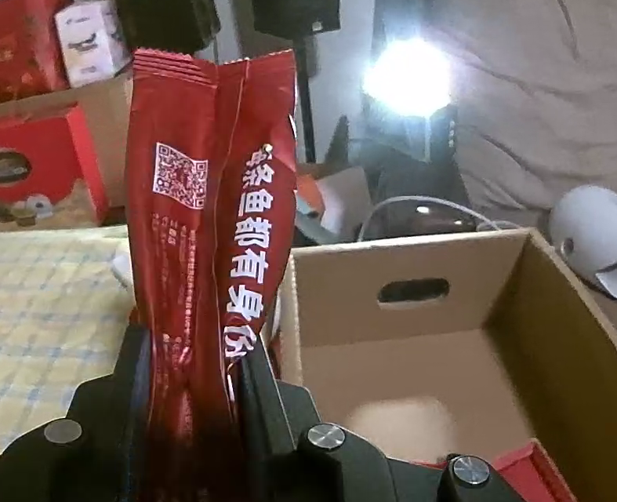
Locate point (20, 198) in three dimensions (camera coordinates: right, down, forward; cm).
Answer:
(-54.1, -9.5, 79.5)

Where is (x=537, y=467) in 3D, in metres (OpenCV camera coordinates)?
(0.123, 0.109, 0.210)

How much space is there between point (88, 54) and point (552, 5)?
930 millimetres

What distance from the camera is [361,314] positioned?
44.3cm

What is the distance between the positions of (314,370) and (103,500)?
0.376 meters

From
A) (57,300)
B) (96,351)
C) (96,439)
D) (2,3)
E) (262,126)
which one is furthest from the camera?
(2,3)

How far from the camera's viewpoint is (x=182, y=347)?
0.353 ft

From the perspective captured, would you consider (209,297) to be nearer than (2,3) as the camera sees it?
Yes

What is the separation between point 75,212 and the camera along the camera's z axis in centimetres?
82.4

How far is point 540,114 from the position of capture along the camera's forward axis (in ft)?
2.628

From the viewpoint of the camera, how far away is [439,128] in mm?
608

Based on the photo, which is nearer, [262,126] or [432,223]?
[262,126]

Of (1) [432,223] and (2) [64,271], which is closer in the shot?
(2) [64,271]

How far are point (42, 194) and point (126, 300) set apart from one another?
0.541m

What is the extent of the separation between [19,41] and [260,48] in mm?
599

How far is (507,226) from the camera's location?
31.04 inches

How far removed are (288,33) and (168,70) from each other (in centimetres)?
88.9

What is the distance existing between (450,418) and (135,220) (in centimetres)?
34.1

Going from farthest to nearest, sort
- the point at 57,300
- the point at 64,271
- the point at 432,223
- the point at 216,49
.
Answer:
the point at 216,49, the point at 432,223, the point at 64,271, the point at 57,300

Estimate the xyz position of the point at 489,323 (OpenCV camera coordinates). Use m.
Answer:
(0.186, 0.073, 0.461)

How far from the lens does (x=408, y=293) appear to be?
0.438 metres

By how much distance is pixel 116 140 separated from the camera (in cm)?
84.1

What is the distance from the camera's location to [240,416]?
0.328 feet
